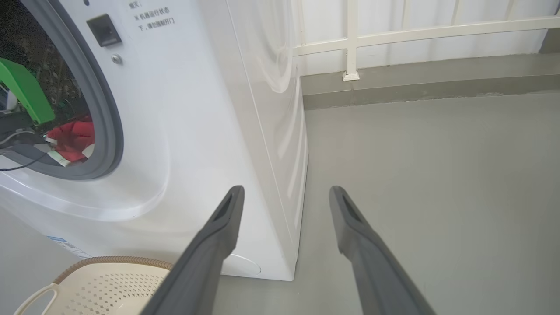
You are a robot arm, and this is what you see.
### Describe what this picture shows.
A gripper's two dark fingers reach into view in front of a white front-loading washing machine, with a basket on the grey floor and a pale railing behind.

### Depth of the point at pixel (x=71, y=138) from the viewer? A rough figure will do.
34 cm.

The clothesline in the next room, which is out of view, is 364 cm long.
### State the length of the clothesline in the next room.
The clothesline in the next room is 364 cm long.

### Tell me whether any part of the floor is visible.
Yes, it is visible.

